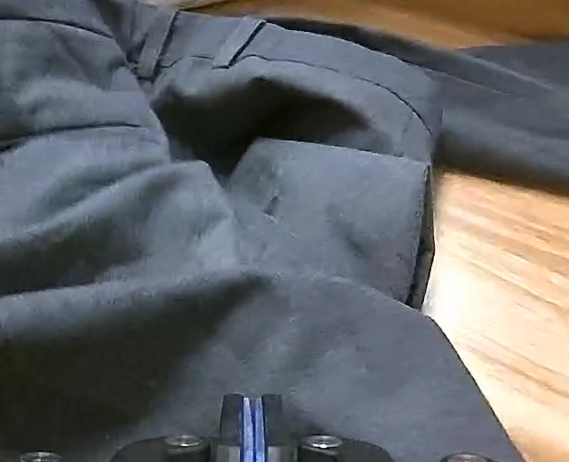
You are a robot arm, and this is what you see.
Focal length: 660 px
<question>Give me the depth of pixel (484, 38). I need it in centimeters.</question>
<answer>40.8 centimeters.</answer>
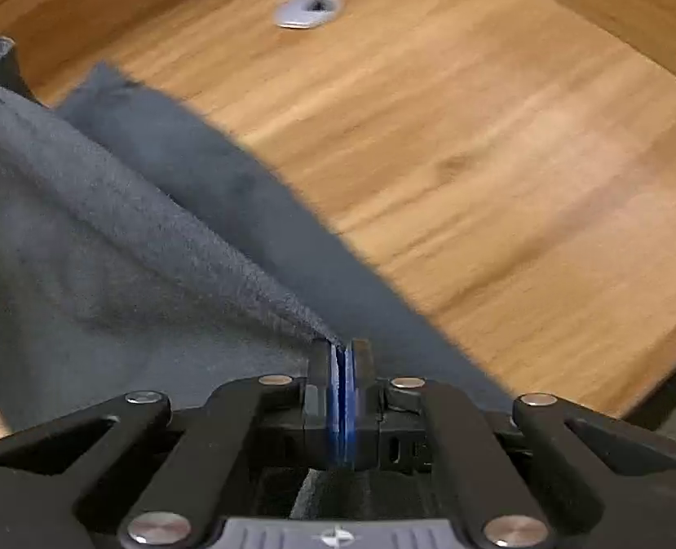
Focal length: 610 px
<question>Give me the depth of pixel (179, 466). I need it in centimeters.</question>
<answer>7.1 centimeters.</answer>
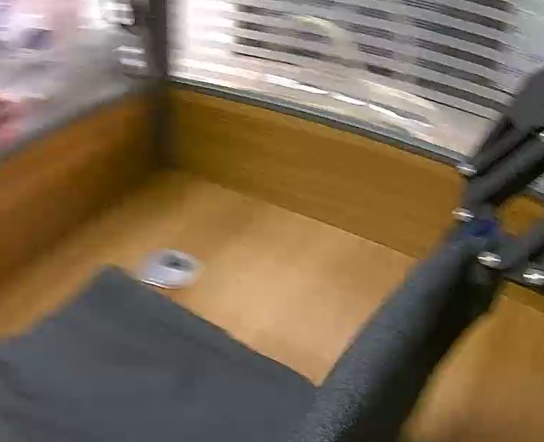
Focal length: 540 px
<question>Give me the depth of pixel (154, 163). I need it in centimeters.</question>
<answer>72.4 centimeters.</answer>
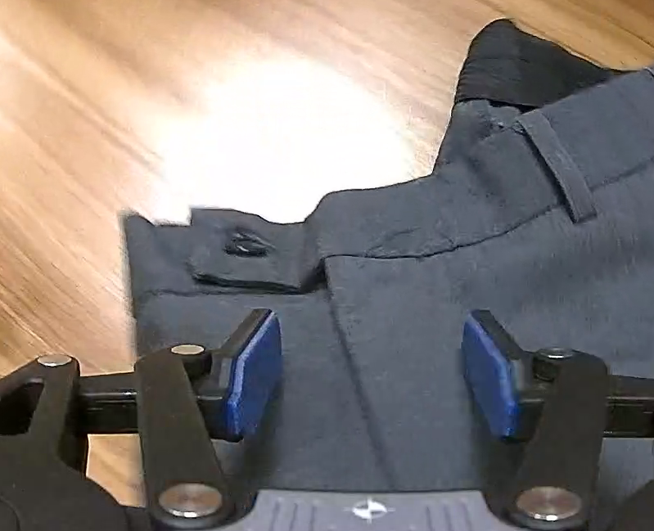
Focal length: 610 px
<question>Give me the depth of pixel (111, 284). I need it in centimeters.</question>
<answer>19.7 centimeters.</answer>
